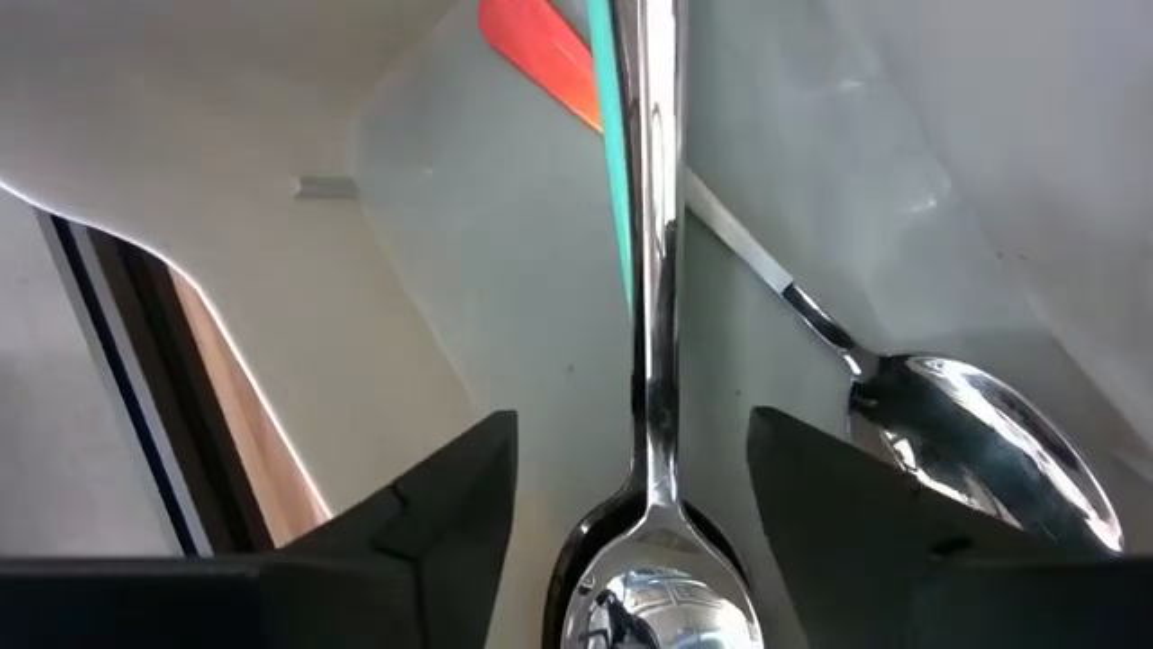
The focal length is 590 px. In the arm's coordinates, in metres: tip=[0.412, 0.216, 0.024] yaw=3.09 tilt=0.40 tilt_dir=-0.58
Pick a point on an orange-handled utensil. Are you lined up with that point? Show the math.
Orange-handled utensil: at (539, 44)
Spot straight below the gripper: (639, 427)
Offset right in the image ≈ -0.030 m
Offset up in the image ≈ 0.080 m
Image right, in the arm's axes = (cos(yaw), sin(yaw)) = (cos(3.09), sin(3.09)) = (-0.999, 0.052)
Image up, in the arm's axes = (-sin(yaw), cos(yaw)) = (-0.052, -0.999)
Move = offset right × image right + offset up × image up = -0.030 × (-0.999, 0.052) + 0.080 × (-0.052, -0.999) = (0.026, -0.081) m
Target = tip + move = (0.412, 0.216) + (0.026, -0.081) = (0.438, 0.135) m
Distance to move = √(0.026² + (-0.081)²) = 0.085 m
Lined up (within 0.02 m)? 0.085 ≥ 0.02, so no
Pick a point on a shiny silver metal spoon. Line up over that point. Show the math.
Shiny silver metal spoon: at (644, 361)
Spot straight below the gripper: (639, 427)
Offset right in the image ≈ 0.000 m
Offset up in the image ≈ 0.013 m
Image right, in the arm's axes = (cos(yaw), sin(yaw)) = (cos(3.09), sin(3.09)) = (-0.999, 0.052)
Image up, in the arm's axes = (-sin(yaw), cos(yaw)) = (-0.052, -0.999)
Move = offset right × image right + offset up × image up = 0.000 × (-0.999, 0.052) + 0.013 × (-0.052, -0.999) = (-0.001, -0.013) m
Target = tip + move = (0.412, 0.216) + (-0.001, -0.013) = (0.411, 0.203) m
Distance to move = √((-0.001)² + (-0.013)²) = 0.013 m
Lined up already (within 0.02 m)? 0.013 < 0.02, so yes
